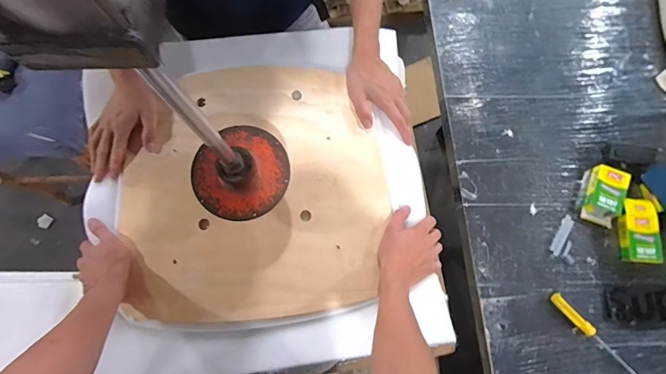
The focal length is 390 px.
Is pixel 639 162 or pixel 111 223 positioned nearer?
pixel 111 223

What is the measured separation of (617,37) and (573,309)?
2.575 feet

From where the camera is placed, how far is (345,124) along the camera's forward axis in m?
0.691

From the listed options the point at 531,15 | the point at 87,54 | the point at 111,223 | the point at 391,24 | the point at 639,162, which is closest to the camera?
the point at 87,54

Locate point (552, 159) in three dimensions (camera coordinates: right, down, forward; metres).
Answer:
(0.585, -0.072, 1.028)

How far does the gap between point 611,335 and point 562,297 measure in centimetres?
15.0

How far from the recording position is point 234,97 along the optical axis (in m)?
0.696

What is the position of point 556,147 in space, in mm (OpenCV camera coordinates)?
(600, -105, 1035)

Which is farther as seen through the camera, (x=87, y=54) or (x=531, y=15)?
(x=531, y=15)

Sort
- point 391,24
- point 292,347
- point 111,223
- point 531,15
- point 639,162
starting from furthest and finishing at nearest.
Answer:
point 391,24 > point 531,15 > point 639,162 > point 111,223 > point 292,347

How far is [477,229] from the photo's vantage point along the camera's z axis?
3.207 feet

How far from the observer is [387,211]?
66.8 centimetres

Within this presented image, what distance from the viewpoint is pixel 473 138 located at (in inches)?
40.32

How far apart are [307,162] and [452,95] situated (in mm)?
574

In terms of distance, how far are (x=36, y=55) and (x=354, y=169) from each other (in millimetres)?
515

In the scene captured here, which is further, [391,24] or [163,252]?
[391,24]

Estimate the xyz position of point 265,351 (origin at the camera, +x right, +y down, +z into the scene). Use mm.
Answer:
(-106, 259, 607)

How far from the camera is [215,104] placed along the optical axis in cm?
69.1

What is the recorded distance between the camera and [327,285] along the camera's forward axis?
0.627 m

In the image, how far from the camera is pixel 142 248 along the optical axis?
2.157 ft

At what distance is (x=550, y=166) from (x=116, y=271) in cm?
102.3

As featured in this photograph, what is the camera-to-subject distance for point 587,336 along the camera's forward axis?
36.24 inches

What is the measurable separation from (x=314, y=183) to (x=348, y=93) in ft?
0.577
